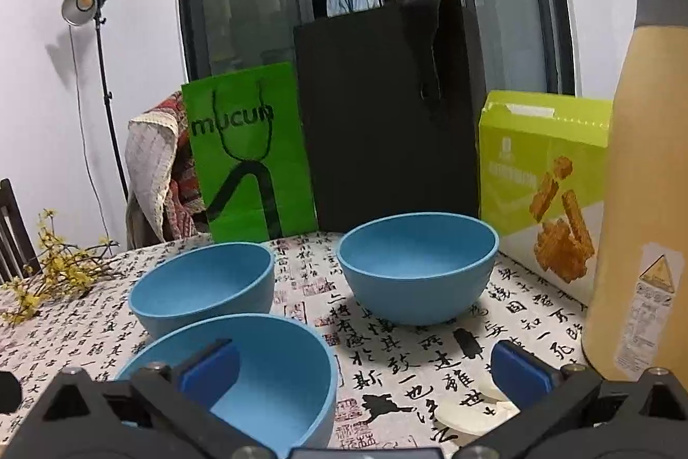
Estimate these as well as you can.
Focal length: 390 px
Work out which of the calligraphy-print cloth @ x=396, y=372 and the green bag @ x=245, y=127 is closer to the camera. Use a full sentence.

Of the two, the calligraphy-print cloth @ x=396, y=372 and the green bag @ x=245, y=127, the one nearest the camera is the calligraphy-print cloth.

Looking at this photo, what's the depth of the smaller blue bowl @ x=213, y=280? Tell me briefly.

The smaller blue bowl @ x=213, y=280 sits 42.3 cm from the camera.

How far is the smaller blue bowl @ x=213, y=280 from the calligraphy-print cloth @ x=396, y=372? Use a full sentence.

The Euclidean distance from the smaller blue bowl @ x=213, y=280 to the calligraphy-print cloth @ x=396, y=372 measures 24.0 cm.

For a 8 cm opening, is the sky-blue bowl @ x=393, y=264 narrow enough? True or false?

False.

